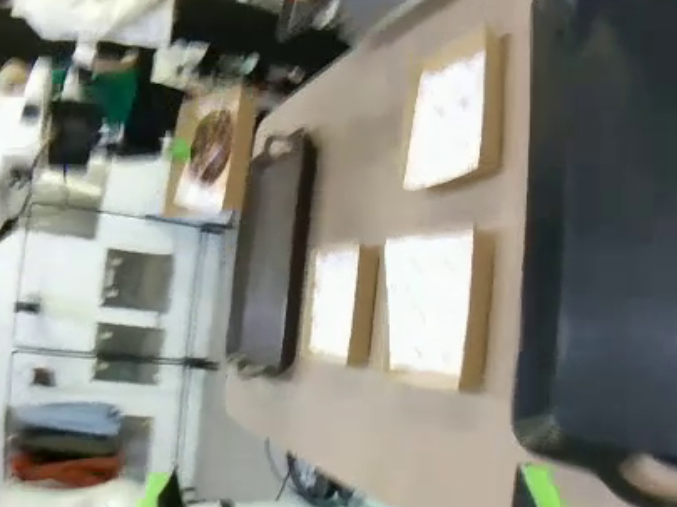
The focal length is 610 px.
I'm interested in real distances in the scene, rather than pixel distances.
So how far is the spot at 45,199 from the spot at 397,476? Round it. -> approx. 367 cm
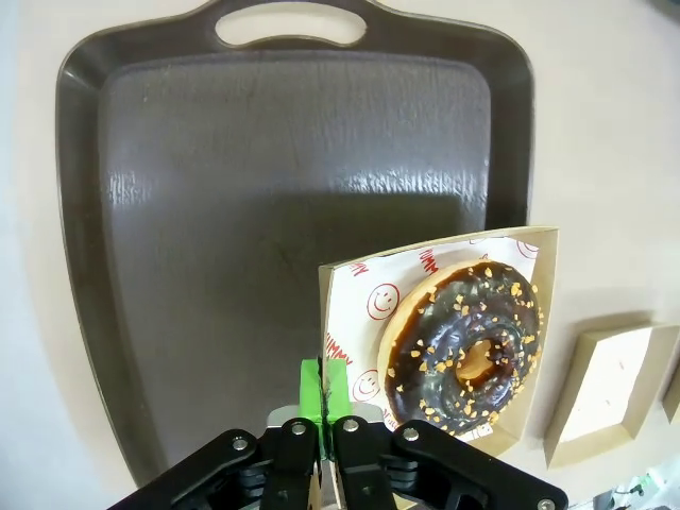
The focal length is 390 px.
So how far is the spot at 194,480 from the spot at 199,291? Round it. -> approx. 18 cm
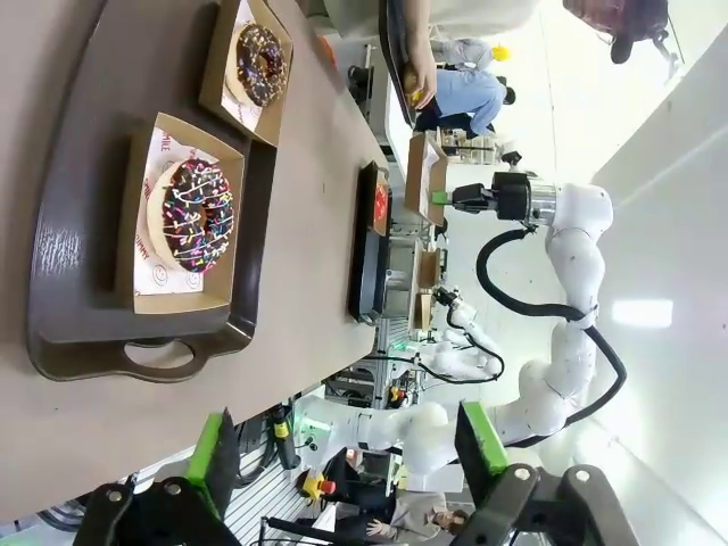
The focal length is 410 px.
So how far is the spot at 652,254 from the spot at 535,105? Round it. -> approx. 280 cm
